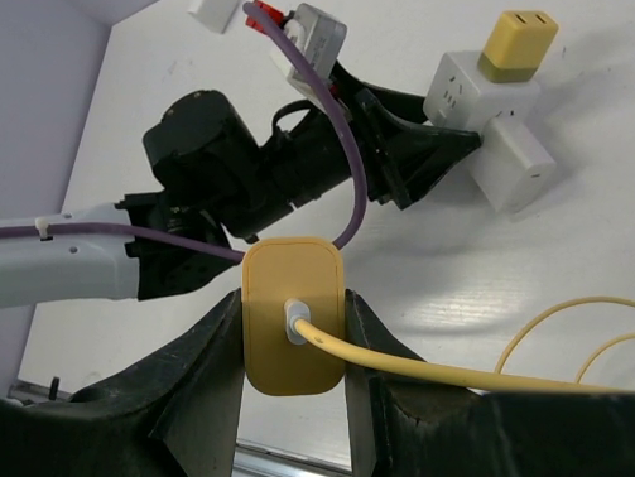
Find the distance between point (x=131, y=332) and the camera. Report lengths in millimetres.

667 millimetres

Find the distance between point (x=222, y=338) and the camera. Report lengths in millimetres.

112 millimetres

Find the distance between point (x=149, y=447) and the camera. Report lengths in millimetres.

66 millimetres

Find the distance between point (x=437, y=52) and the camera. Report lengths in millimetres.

506 millimetres

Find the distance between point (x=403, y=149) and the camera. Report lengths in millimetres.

366 millimetres

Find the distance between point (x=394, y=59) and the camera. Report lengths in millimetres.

537 millimetres

